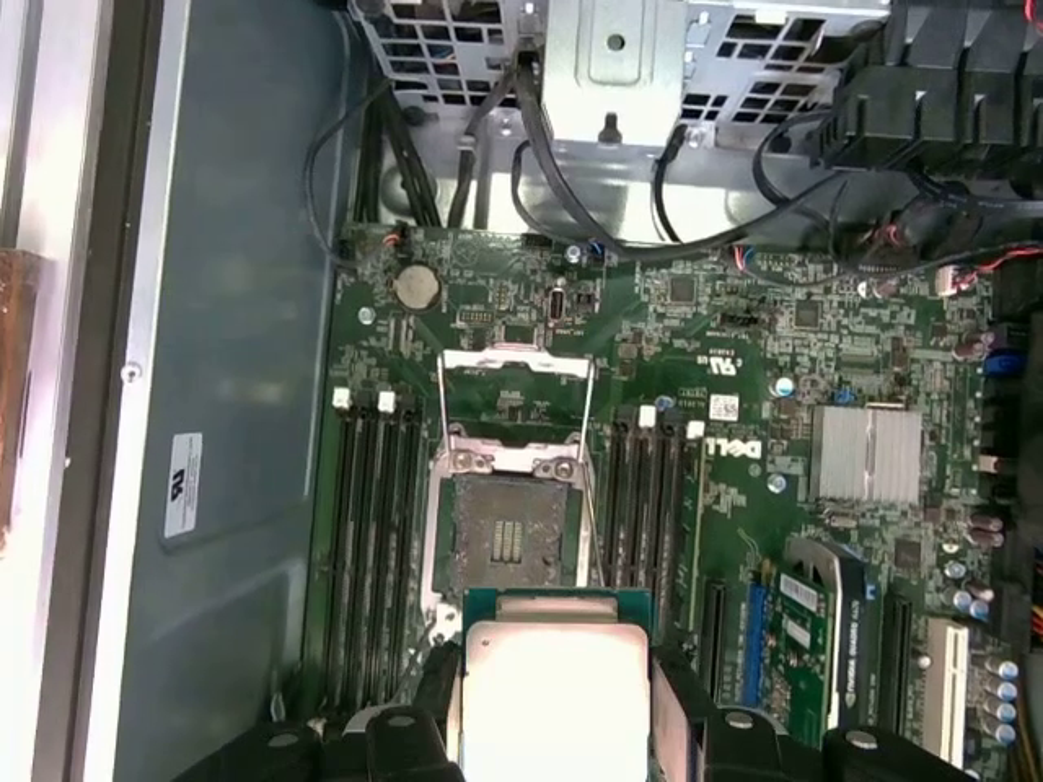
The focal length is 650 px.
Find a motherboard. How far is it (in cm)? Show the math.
Location: (740, 447)
Edge pixels: (320, 454), (1003, 527)
Apparent span = sqrt((1003 - 320)^2 + (527 - 454)^2) = 687 px
Real span ≈ 30.7 cm
Distance = focal length * real span / apparent span = 650 * 30.7 / 687 = 29.0 cm
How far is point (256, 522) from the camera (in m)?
0.245
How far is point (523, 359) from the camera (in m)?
0.250
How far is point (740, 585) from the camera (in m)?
0.294
